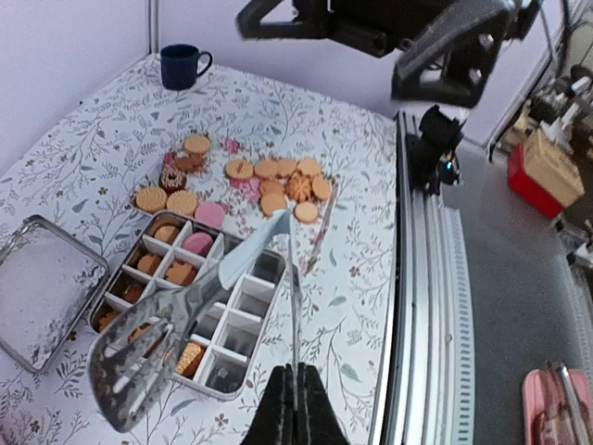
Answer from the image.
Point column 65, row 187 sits 42.8 centimeters from the camera.
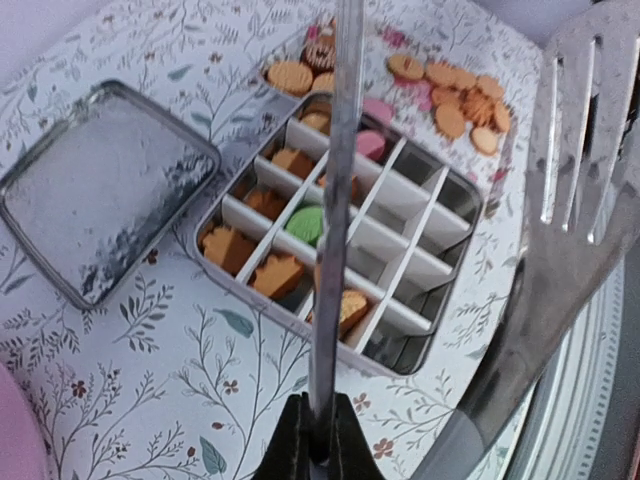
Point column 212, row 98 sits 32.1 centimeters from the camera.
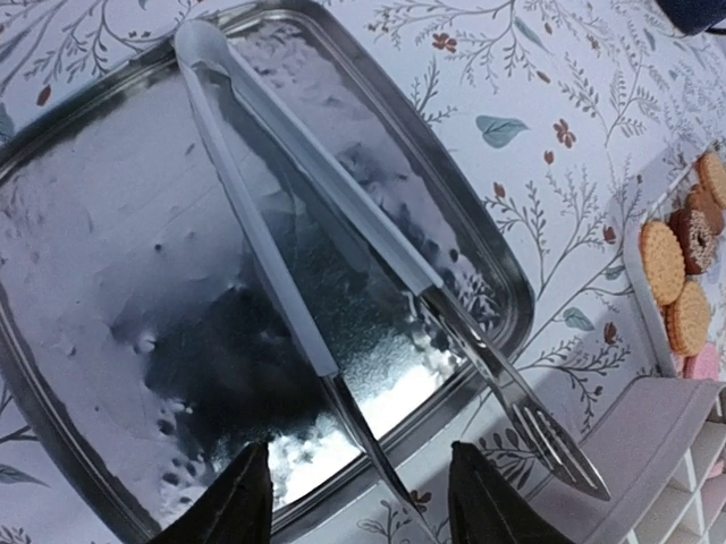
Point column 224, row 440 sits 12.0 centimeters from the camera.
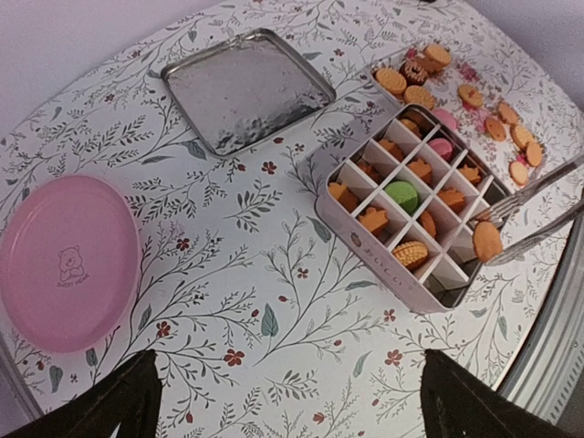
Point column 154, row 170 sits 33.7 centimeters from the camera.
